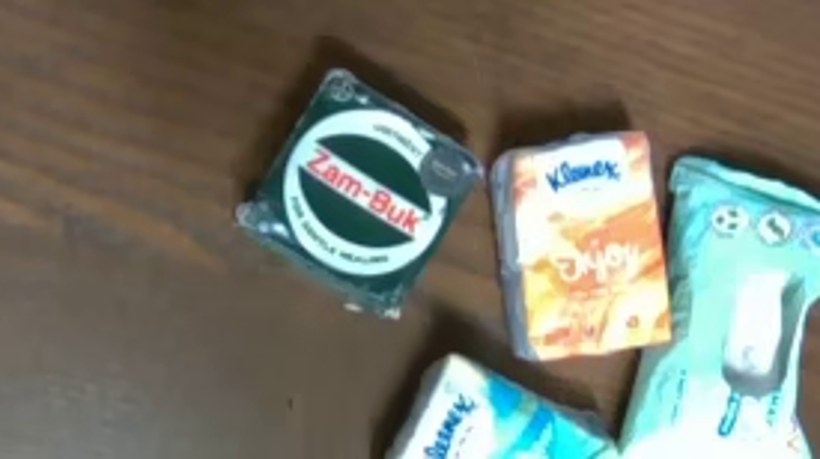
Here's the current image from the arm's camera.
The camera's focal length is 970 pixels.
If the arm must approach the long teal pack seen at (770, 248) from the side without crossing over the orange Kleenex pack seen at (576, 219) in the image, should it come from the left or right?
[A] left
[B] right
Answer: B
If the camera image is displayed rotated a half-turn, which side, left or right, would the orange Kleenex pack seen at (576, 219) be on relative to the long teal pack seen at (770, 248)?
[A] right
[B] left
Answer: A
